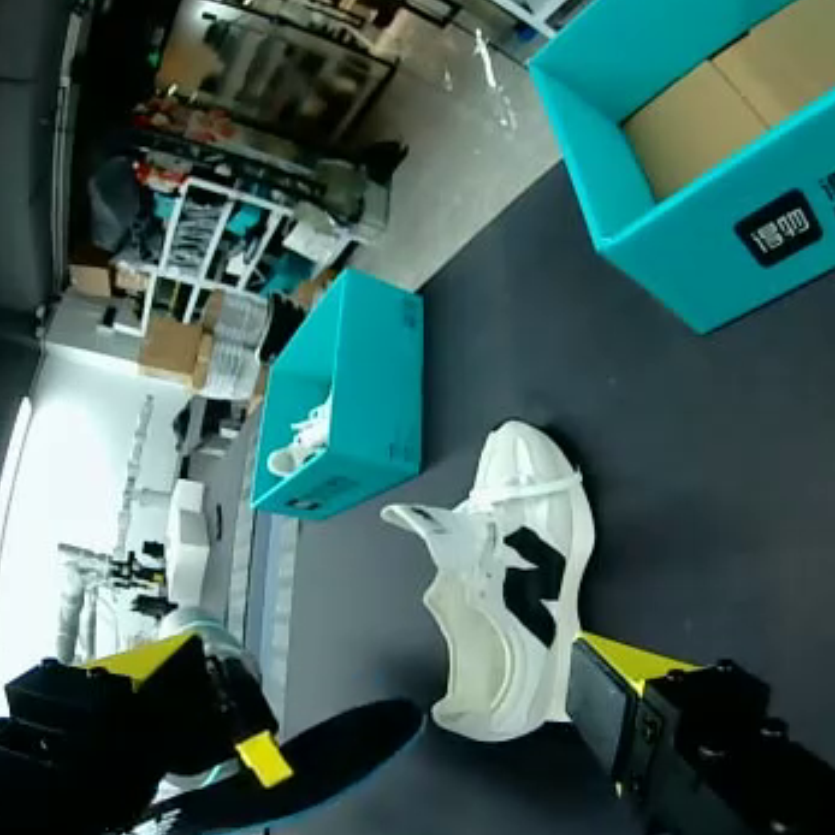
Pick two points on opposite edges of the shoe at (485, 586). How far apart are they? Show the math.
Actual size: about 14.3 cm
Endpoints: (424, 602), (588, 560)
Size in pixels = sqrt((588 - 424)^2 + (602 - 560)^2) = 169 px
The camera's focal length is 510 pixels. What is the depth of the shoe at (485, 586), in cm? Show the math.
Depth = focal length * actual size / size in pixels = 510 * 14.3 / 169 = 43.2 cm
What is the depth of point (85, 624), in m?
2.106
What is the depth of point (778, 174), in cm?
18.6
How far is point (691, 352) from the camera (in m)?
0.350
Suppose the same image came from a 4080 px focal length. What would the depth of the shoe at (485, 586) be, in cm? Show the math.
Depth = focal length * actual size / size in pixels = 4080 * 14.3 / 169 = 345.2 cm
